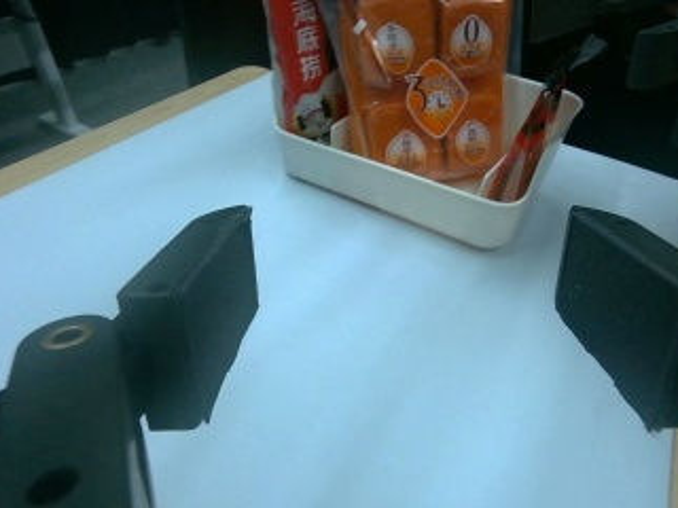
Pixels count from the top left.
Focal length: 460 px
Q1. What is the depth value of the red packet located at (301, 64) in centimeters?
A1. roughly 35.7 cm

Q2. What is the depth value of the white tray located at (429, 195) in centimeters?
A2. roughly 34.4 cm

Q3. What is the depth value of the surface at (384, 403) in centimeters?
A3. roughly 26.3 cm

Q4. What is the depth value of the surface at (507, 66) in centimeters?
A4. roughly 37.9 cm

